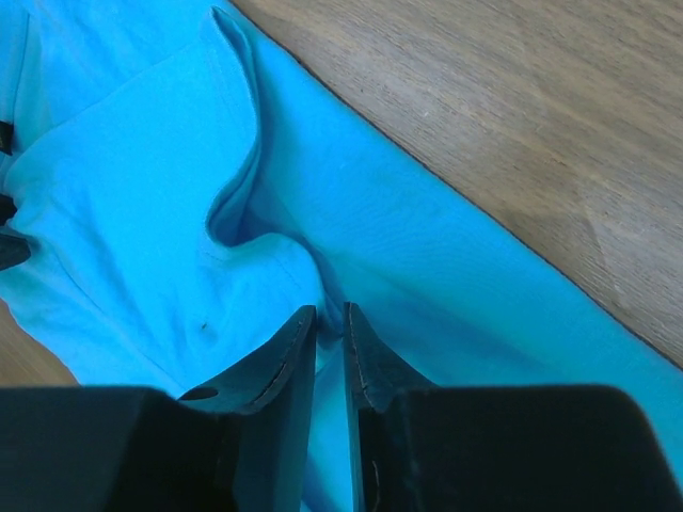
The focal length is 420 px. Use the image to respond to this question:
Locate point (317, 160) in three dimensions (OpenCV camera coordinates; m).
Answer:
(-0.010, -0.037, 0.158)

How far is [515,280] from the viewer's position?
140 millimetres

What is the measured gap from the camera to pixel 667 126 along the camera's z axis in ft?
0.389

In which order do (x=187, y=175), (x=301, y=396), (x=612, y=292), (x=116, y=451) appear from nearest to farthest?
(x=116, y=451) < (x=301, y=396) < (x=612, y=292) < (x=187, y=175)

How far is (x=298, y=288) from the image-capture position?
0.545ft

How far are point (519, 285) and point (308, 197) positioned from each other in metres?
0.082

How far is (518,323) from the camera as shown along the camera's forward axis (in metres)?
0.141

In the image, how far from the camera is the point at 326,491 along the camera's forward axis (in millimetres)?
196

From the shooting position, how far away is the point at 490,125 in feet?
0.451

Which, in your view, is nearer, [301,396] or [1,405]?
[1,405]

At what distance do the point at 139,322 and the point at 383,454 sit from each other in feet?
0.651

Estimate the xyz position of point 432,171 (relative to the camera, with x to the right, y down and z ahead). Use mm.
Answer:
(31, -31, 148)

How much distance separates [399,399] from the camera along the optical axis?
0.034m

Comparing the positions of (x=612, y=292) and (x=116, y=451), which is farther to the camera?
(x=612, y=292)

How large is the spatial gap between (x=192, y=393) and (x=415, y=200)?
0.329ft

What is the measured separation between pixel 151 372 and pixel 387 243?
0.486ft

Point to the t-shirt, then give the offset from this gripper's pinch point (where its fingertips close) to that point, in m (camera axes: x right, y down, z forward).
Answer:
(127, 192), offset (-0.097, -0.051, 0.049)

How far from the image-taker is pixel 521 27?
128 mm
